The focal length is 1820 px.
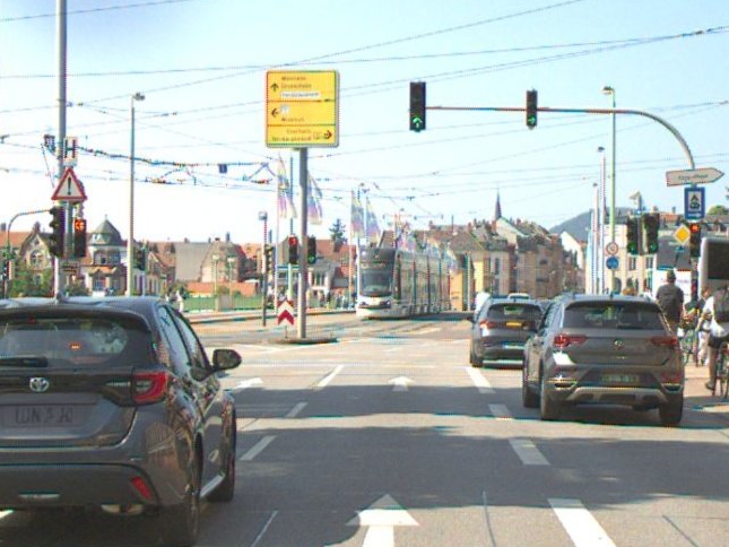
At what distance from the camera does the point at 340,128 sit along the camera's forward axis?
188 feet

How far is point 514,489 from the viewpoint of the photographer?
14225mm

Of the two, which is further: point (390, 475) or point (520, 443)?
point (520, 443)

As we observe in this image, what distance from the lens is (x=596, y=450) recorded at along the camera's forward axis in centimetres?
1813

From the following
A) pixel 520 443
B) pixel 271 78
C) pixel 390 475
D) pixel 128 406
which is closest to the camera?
pixel 128 406

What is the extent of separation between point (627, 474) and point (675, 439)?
4229mm

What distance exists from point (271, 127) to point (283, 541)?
153 feet

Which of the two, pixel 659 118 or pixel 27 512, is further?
pixel 659 118

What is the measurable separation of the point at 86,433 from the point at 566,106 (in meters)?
34.9

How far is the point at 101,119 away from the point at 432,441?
2340cm

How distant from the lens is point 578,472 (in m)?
15.6

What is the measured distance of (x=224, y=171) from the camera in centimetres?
6131

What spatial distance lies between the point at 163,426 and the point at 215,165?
167 feet

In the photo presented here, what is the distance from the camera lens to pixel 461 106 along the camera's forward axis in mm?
44281

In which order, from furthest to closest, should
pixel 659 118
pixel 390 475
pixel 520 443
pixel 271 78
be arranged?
pixel 271 78, pixel 659 118, pixel 520 443, pixel 390 475

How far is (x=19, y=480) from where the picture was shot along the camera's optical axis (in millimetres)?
10196

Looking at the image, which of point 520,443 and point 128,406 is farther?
point 520,443

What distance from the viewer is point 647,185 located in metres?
44.0

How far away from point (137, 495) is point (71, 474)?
384 millimetres

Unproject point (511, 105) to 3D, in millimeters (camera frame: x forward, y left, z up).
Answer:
(44178, -3575, 3875)

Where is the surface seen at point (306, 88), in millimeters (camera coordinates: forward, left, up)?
(57175, 1794, 5511)

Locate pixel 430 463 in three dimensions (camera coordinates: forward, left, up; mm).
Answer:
(16306, -592, -1625)

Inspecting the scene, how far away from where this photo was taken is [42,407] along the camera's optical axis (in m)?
10.3
